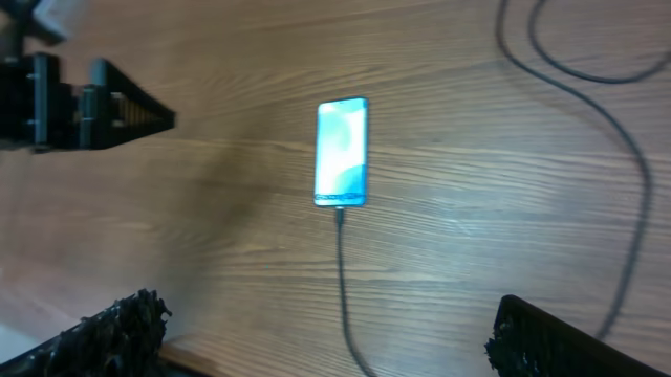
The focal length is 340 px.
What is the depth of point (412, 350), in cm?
40.7
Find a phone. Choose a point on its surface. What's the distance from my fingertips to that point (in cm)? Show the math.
Where the fingertips would meet: pixel (331, 311), depth ≈ 9.5 cm
Phone: pixel (341, 172), depth ≈ 48.1 cm
Ahead = object depth − fingertip depth = 48.1 − 9.5 = 38.6 cm
Right of the fingertips ≈ 1.3 cm
Down from the fingertips ≈ -5.6 cm
Distance = √(ahead² + right² + down²) = √(38.6² + 1.3² + (-5.6)²) = 39.0 cm
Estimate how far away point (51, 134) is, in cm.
24.0
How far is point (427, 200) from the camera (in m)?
0.43
